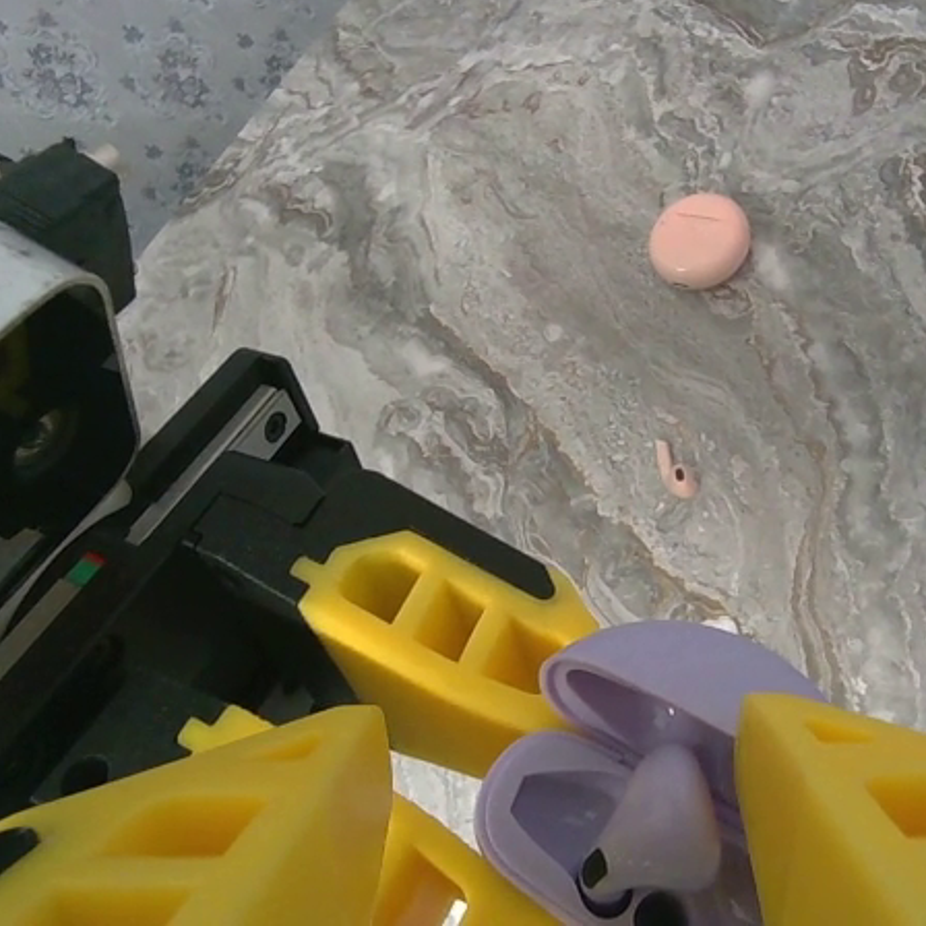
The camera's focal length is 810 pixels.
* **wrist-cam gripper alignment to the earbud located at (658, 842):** Right: 0.5 in / down: 0.7 in.
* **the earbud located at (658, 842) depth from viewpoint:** 3.9 in.
